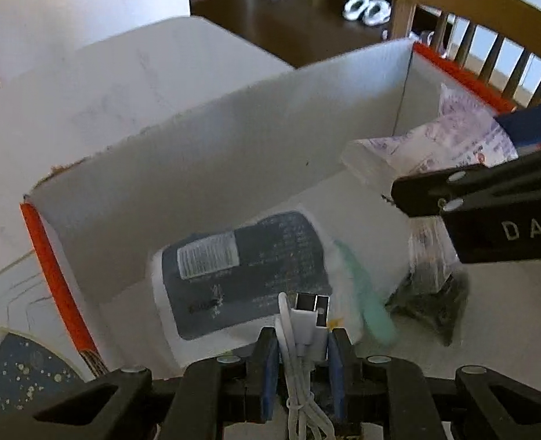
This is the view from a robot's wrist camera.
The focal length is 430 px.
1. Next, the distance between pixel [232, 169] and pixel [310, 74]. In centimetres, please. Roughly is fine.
8 centimetres
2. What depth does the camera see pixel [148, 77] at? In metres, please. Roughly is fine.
0.45 metres
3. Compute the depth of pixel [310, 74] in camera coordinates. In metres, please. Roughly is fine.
0.26 metres
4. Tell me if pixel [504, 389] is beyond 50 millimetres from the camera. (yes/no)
Yes
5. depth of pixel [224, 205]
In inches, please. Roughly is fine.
11 inches
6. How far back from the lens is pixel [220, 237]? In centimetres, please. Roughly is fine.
23 centimetres
